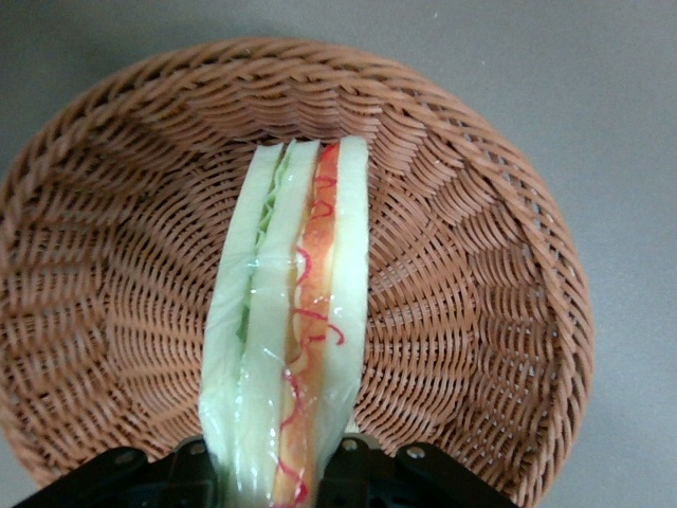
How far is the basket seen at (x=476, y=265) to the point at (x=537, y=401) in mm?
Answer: 72 millimetres
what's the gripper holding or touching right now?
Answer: it seems to have the near end of the wrapped sandwich between its fingers.
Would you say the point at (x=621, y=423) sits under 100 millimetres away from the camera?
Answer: no
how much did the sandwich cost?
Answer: i can't tell the price from this photo.
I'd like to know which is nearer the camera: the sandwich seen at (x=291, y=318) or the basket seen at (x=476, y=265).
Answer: the sandwich
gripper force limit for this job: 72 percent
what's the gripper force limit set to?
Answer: it's set to 72 percent.
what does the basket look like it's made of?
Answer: woven wicker or rattan
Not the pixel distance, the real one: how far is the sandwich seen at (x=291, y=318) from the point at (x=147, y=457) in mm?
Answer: 57 millimetres
